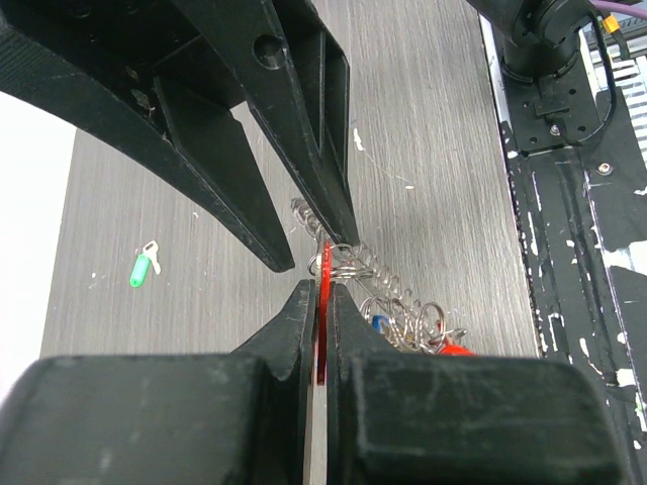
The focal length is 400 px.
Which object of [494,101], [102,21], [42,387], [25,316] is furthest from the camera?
[25,316]

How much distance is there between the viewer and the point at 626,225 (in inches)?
13.06

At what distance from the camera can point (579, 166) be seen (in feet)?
1.176

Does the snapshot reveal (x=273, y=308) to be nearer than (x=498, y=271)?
No

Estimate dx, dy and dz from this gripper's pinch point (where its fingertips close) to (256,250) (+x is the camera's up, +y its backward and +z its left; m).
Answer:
(0.015, -0.005, 0.024)

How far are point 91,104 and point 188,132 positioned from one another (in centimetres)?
2.9

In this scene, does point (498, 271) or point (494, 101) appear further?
point (494, 101)

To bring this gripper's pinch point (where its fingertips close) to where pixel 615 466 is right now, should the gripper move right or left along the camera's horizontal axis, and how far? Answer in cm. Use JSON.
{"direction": "right", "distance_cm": 2.4}

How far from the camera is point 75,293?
0.620 m

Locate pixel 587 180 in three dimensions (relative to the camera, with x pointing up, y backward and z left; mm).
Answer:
(58, -352, -237)

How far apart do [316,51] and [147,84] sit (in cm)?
6.0

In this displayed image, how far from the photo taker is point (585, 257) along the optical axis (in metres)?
0.341

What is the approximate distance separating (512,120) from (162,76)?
363 millimetres

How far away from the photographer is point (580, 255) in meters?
0.343

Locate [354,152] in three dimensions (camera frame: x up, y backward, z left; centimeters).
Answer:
(10.9, -46.8, -3.6)

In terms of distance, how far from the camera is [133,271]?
0.575 meters

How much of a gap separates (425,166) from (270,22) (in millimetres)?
347

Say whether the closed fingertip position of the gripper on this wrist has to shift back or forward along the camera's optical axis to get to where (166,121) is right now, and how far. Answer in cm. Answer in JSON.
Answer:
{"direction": "back", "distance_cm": 2.6}

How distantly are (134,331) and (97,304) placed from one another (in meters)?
0.096

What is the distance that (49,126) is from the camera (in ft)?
2.357

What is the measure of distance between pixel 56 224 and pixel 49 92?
2.345ft

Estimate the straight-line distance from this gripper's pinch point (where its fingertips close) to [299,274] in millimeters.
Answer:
309

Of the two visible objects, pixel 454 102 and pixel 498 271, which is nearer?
pixel 498 271

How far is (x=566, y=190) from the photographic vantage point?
1.179 feet

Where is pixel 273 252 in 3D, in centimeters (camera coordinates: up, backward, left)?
(-0.3, -15.6, 2.0)

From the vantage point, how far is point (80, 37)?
105 mm

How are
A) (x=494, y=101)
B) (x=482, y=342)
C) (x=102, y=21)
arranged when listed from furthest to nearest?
(x=494, y=101) > (x=482, y=342) > (x=102, y=21)
